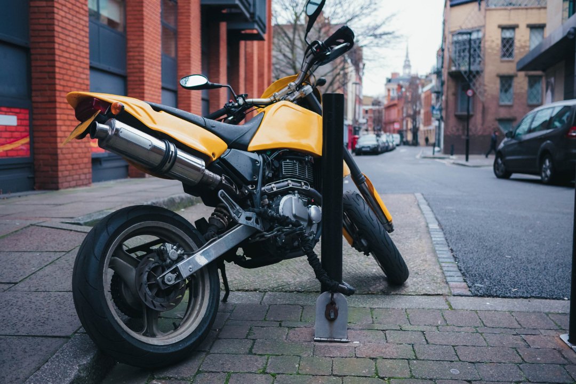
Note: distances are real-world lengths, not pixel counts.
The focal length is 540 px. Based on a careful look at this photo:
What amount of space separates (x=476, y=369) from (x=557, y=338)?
0.68 metres

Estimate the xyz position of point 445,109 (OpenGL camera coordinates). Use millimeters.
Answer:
(12778, 6747, -44156)

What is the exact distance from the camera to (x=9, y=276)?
129 inches

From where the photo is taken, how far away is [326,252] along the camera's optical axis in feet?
9.52

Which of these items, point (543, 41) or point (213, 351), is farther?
point (543, 41)

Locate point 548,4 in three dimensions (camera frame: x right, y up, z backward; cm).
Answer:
(1187, 858, -2478)

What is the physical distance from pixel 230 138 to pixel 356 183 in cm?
120

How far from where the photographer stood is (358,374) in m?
2.41

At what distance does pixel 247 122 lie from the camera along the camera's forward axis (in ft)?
10.4

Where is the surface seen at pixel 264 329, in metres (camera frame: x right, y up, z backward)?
(-0.13, -0.76, -2.99)

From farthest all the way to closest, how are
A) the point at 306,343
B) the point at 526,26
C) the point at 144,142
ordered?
the point at 526,26
the point at 306,343
the point at 144,142

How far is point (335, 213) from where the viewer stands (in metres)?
2.88

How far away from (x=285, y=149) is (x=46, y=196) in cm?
479

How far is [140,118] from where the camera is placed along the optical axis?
2.39 metres

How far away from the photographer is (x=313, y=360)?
101 inches

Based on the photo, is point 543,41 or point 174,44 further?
point 543,41

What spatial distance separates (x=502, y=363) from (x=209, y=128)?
1816 millimetres

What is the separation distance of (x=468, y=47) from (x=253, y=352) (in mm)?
43264

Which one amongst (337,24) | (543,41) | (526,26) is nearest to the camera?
(543,41)

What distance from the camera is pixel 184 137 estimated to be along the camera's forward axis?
2.57 m

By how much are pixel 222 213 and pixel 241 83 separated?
60.9 feet

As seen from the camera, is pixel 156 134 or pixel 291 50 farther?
pixel 291 50

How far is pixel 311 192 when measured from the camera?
10.5 ft
